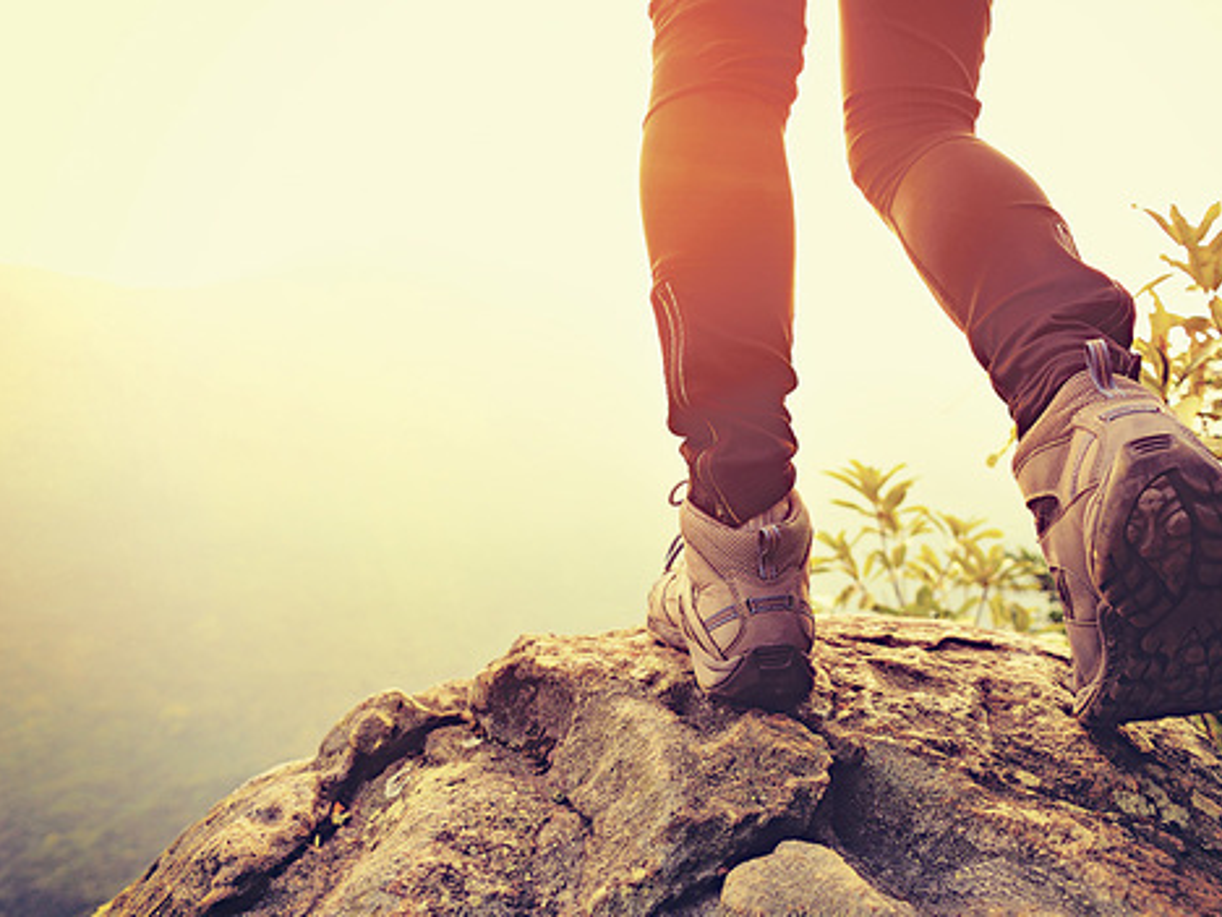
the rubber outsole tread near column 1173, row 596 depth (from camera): 46.1 centimeters
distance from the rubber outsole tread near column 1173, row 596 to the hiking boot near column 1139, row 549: 3.5 centimeters
